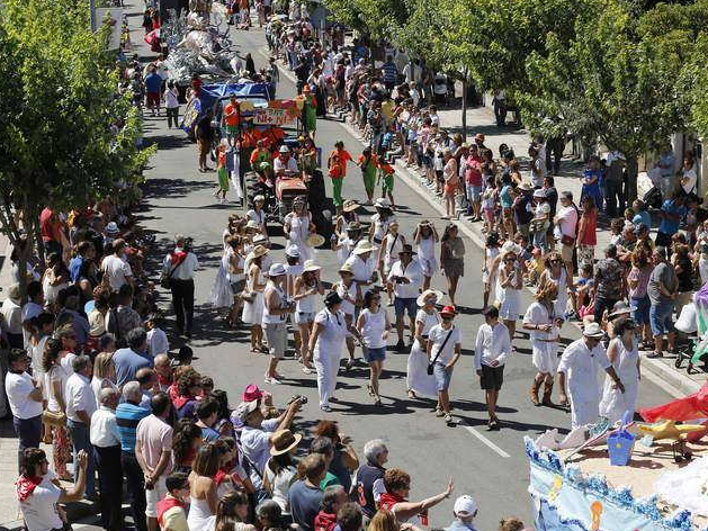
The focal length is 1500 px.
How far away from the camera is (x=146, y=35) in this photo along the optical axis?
60.4 m

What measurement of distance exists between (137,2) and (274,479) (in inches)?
2740

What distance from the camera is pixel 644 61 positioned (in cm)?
2550

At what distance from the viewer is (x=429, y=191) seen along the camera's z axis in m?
31.6

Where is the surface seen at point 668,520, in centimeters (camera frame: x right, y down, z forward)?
(257, 209, 1219)

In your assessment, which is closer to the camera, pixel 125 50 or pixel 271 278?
pixel 271 278

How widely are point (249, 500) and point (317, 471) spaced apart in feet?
4.18

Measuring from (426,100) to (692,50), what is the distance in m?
13.2

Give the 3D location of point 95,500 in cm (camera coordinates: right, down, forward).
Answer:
(-263, 238, 1527)

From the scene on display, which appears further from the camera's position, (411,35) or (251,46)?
(251,46)

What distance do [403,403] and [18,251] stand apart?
5.52m

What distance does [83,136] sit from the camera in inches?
766

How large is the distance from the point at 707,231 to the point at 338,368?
5.94 metres

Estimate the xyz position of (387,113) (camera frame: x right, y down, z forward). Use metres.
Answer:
(0.77, -3.48, 34.12)

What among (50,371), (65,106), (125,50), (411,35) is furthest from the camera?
(125,50)

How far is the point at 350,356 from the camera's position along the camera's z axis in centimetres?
1982

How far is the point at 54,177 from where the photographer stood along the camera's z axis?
763 inches

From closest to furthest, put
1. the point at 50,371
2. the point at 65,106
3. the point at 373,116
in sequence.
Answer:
the point at 50,371
the point at 65,106
the point at 373,116

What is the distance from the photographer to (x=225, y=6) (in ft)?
234

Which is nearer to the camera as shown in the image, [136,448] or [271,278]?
[136,448]

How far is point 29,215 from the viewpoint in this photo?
1950 centimetres

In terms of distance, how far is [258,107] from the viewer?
30.7 m

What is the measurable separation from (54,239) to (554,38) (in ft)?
32.1
